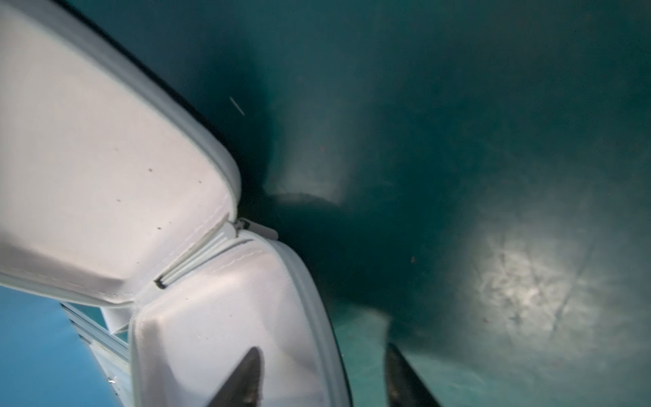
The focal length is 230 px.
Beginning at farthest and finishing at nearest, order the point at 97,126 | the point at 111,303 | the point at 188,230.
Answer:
1. the point at 111,303
2. the point at 188,230
3. the point at 97,126

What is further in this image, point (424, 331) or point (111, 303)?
point (111, 303)

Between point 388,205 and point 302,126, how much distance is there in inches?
1.48

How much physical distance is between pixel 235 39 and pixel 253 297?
0.095 meters

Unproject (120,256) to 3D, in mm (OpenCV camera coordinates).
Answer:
(-114, 19, 129)

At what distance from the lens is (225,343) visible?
0.408 feet

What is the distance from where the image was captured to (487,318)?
7.7 cm

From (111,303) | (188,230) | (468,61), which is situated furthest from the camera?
(111,303)

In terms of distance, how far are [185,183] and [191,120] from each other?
0.027m

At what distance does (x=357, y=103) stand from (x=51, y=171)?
4.59 inches

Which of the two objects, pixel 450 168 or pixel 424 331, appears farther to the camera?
pixel 424 331

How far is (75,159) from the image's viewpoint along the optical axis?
0.276ft

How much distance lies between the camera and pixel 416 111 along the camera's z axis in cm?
6.2

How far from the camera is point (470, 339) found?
0.273 feet

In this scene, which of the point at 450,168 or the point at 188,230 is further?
the point at 188,230

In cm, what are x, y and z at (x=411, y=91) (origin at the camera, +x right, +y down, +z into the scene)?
(2.4, -3.2, 6.0)

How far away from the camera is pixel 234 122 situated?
0.276 ft

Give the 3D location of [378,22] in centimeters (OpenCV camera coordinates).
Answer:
(1.4, -4.6, 5.7)

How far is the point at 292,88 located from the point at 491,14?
0.168ft

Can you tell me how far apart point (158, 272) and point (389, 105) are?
0.137m

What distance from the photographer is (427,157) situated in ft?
0.213

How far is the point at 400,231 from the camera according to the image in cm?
7.7

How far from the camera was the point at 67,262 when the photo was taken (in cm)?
12.8
